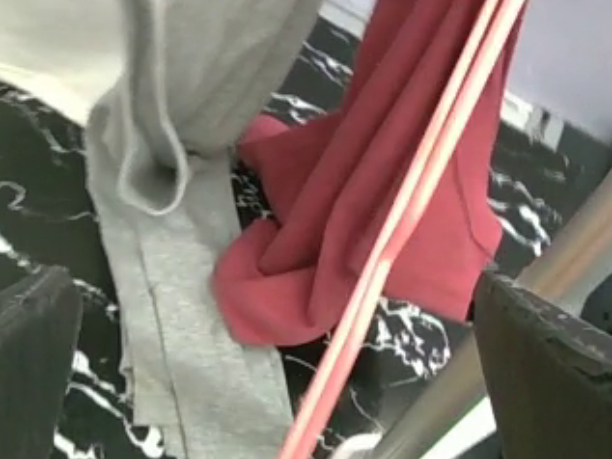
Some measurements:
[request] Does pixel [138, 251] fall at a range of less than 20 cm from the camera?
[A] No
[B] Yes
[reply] A
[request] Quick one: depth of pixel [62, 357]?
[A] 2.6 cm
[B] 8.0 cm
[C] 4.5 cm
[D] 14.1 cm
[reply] D
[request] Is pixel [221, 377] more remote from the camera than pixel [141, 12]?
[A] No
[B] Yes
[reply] B
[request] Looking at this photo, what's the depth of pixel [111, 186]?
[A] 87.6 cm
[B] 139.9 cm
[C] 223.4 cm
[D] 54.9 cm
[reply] D
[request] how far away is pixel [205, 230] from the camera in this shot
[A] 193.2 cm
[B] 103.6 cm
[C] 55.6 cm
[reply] C
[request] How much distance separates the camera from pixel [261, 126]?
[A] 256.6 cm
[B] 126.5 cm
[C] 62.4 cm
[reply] C
